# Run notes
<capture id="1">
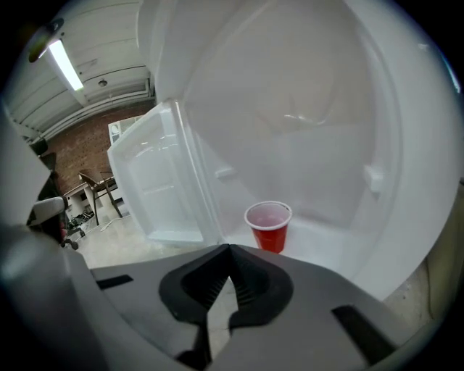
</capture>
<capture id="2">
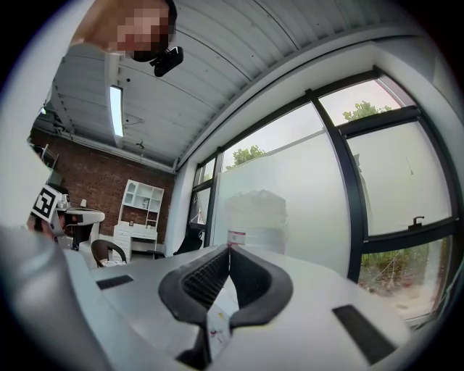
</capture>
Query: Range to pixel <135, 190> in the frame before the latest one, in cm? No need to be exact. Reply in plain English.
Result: Roughly 29 cm from the viewpoint.
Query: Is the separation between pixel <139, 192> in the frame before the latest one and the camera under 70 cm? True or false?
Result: True.
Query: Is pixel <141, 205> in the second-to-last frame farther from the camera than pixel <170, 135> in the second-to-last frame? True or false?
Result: True.
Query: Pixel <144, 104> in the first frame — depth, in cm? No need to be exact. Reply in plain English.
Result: Around 203 cm.
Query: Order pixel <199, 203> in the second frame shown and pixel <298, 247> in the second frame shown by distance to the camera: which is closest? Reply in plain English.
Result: Pixel <298, 247> in the second frame shown.
